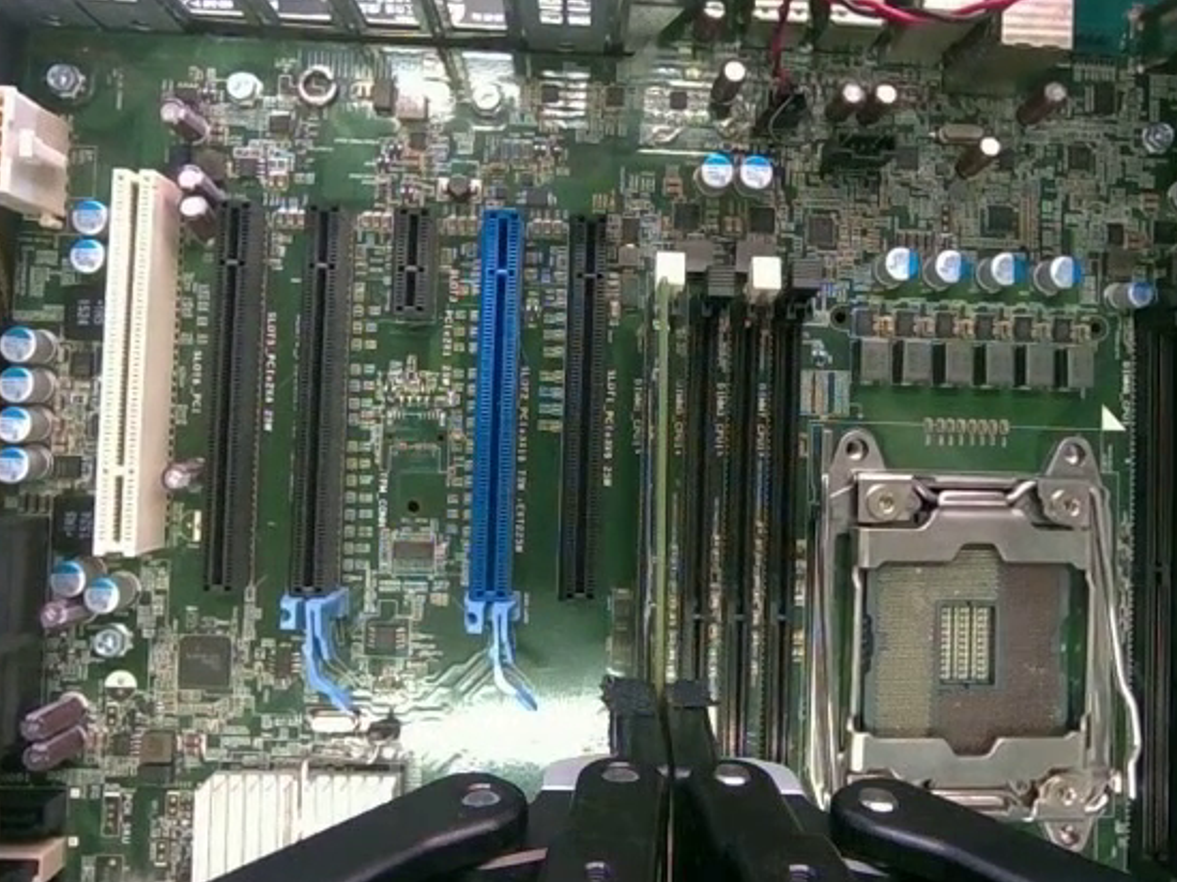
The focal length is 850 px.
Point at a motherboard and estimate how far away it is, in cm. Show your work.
Pixel: (497, 390)
Opposite edges: (22, 464), (1135, 478)
Apparent size = √((1135 − 22)² + (478 − 464)²) = 1113 px
Real size ≈ 26.8 cm
Depth = focal length × real size / apparent size = 850 × 26.8 / 1113 = 20.5 cm
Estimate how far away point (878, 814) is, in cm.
10.3
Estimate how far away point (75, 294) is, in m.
0.196
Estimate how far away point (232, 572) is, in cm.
19.3
